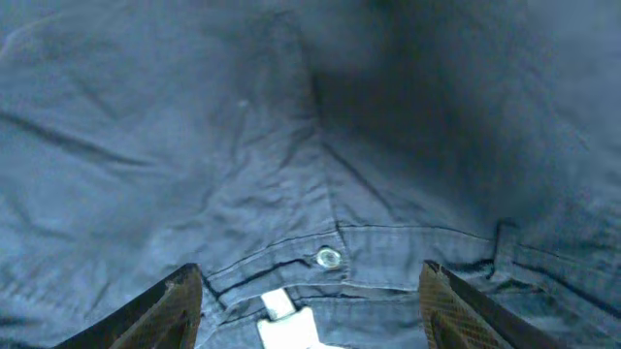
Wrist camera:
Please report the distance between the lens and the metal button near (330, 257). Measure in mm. 229mm
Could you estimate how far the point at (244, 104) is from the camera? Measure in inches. 8.9in
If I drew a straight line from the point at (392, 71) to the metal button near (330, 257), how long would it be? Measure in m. 0.143m
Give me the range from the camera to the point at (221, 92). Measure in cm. 22.7cm
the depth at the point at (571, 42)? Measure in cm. 23.1cm
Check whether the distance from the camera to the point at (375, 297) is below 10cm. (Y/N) N
